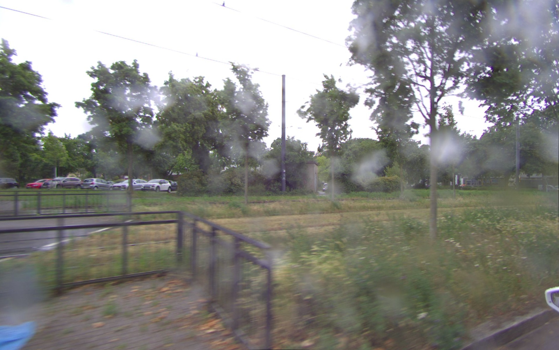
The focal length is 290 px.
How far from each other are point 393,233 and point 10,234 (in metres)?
11.1

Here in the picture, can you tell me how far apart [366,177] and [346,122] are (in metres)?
22.1

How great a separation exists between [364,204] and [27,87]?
22.4m

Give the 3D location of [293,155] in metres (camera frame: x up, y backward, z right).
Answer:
(1.99, -28.02, 1.11)

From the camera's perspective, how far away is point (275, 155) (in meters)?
28.8

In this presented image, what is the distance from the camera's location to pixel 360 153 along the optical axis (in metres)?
55.5

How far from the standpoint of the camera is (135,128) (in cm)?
2074

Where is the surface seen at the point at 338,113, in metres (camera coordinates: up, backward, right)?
(1.28, -5.98, 1.18)

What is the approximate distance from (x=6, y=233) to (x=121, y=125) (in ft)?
40.6

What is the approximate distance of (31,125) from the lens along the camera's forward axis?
69.4 feet

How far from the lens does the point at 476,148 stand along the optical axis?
51957mm

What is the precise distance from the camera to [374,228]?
636 centimetres

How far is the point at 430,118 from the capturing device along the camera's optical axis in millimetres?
5374

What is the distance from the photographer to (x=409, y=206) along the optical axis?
631 inches

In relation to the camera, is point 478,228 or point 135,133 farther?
point 135,133

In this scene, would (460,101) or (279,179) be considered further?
(279,179)

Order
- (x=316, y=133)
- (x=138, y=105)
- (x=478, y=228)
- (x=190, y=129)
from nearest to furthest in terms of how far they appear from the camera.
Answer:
(x=478, y=228)
(x=316, y=133)
(x=138, y=105)
(x=190, y=129)

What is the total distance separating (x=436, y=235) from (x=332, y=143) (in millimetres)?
12067

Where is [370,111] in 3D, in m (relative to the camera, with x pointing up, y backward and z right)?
(1.25, -5.71, 1.77)

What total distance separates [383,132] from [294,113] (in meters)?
1.92

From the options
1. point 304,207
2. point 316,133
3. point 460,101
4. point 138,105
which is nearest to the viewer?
point 460,101

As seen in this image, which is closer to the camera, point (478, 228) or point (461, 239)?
point (461, 239)

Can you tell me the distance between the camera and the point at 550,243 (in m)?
4.17
